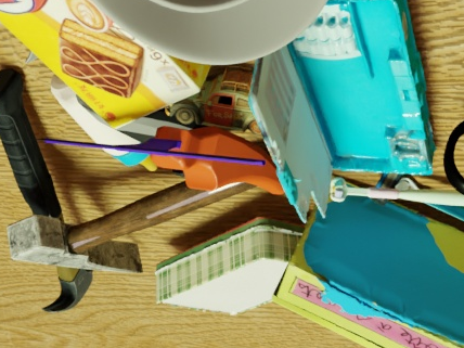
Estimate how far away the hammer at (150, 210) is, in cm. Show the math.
Edge pixels: (14, 260), (262, 164)
Actual size across the line of sight ≈ 27.0 cm
Apparent size = √((262 - 14)² + (260 - 164)²) = 266 px
Focal length ≈ 990 px
Distance = focal length · actual size / apparent size = 990 · 27.0 / 266 = 100.5 cm
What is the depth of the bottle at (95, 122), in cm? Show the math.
Edge pixels: (50, 88), (156, 170)
Actual size across the line of sight ≈ 12.7 cm
Apparent size = √((156 - 50)² + (170 - 88)²) = 134 px
Distance = focal length · actual size / apparent size = 990 · 12.7 / 134 = 93.8 cm
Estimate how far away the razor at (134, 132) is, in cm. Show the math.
Edge pixels: (90, 117), (189, 127)
Actual size across the line of sight ≈ 9.0 cm
Apparent size = √((189 - 90)² + (127 - 117)²) = 100 px
Distance = focal length · actual size / apparent size = 990 · 9.0 / 100 = 89.1 cm
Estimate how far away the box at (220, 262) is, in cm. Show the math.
Edge pixels: (155, 299), (301, 235)
Actual size across the line of sight ≈ 16.9 cm
Apparent size = √((301 - 155)² + (299 - 235)²) = 159 px
Distance = focal length · actual size / apparent size = 990 · 16.9 / 159 = 105.2 cm
